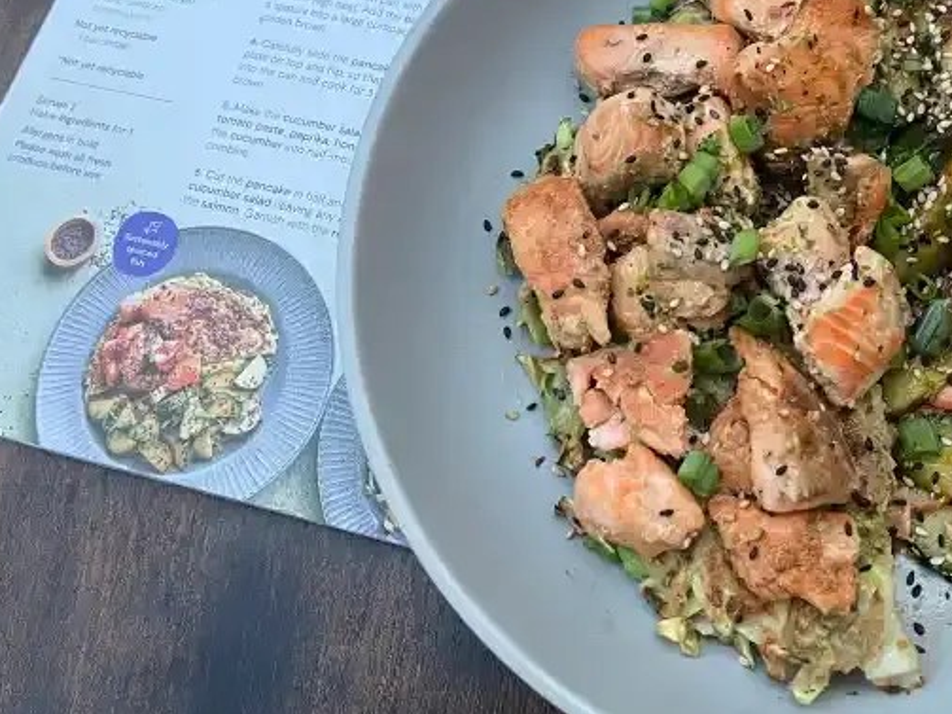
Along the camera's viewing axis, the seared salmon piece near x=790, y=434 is 36.6 centimeters out.
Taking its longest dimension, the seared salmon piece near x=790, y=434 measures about 4.0 centimeters.
